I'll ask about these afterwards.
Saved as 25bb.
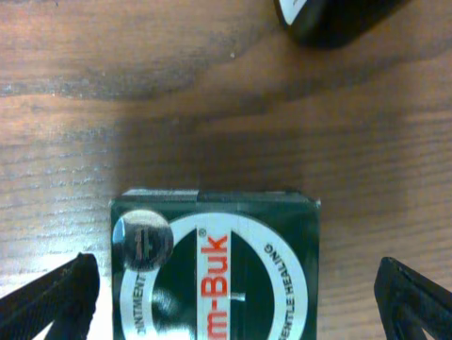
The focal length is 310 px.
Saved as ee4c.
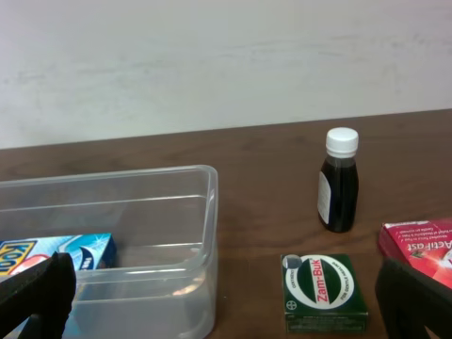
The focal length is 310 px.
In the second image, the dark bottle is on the right.
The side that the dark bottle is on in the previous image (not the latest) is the right.
